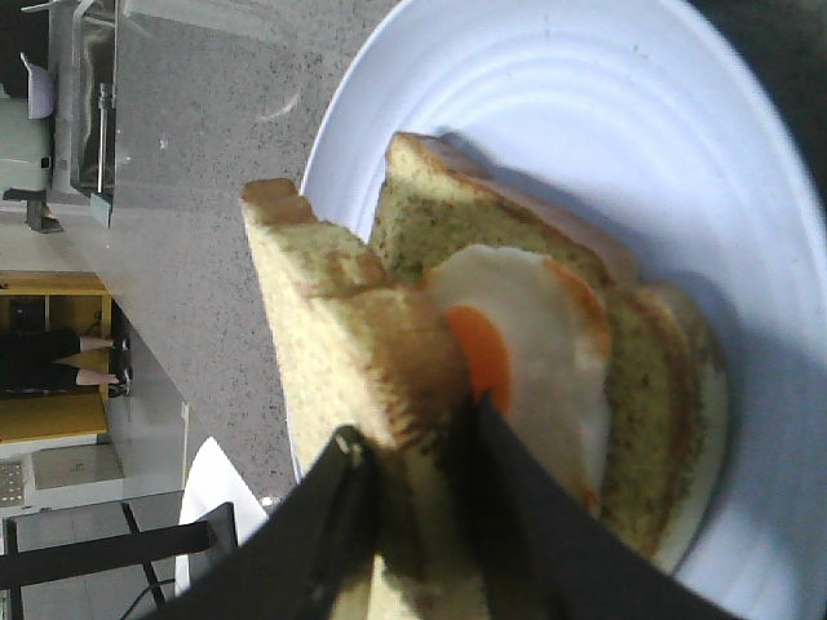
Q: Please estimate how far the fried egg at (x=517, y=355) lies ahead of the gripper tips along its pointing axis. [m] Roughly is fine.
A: roughly 0.03 m
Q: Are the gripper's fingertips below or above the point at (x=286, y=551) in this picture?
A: above
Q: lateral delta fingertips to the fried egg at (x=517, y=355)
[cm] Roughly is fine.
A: 2 cm right
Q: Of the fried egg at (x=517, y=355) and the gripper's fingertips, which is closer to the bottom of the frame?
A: the gripper's fingertips
